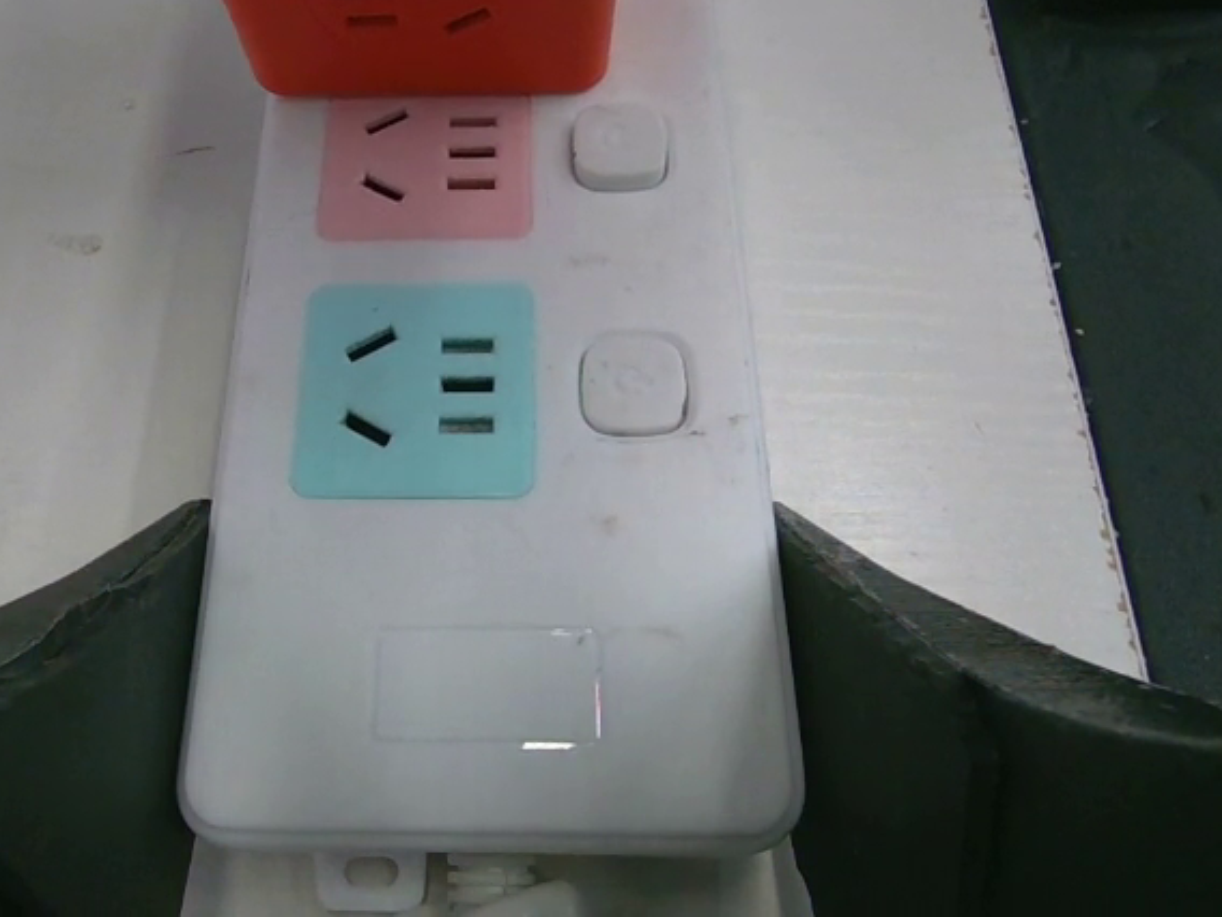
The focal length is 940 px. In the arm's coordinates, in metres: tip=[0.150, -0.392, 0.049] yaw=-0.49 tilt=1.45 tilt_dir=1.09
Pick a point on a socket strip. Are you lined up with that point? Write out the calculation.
Socket strip: at (493, 681)
Going straight down, the gripper lands at: (494, 526)
Error right in the image ≈ 0.002 m
Error up in the image ≈ -0.031 m
Image right, in the arm's axes = (cos(yaw), sin(yaw)) = (cos(-0.49), sin(-0.49)) = (0.882, -0.471)
Image up, in the arm's axes = (-sin(yaw), cos(yaw)) = (0.471, 0.882)
Move = error right × image right + error up × image up = 0.002 × (0.882, -0.471) + (-0.031) × (0.471, 0.882) = (-0.013, -0.028) m
Target = tip + move = (0.150, -0.392) + (-0.013, -0.028) = (0.137, -0.420) m
Distance to move = √((-0.013)² + (-0.028)²) = 0.031 m
Lined up (within 0.02 m)? 0.031 ≥ 0.02, so no
